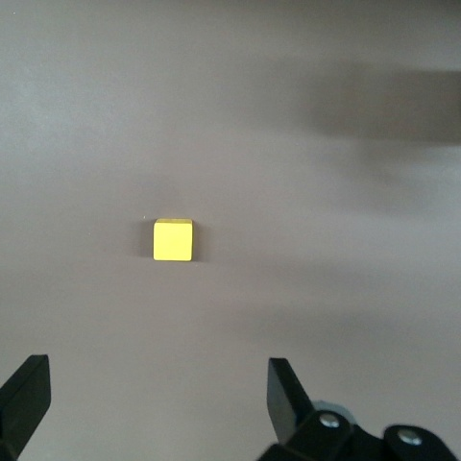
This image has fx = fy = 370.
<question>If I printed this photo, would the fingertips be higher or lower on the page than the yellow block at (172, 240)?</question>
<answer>lower</answer>
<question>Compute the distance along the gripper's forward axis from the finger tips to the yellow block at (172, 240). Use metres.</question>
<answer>0.325 metres</answer>
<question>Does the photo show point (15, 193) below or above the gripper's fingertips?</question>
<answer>above</answer>
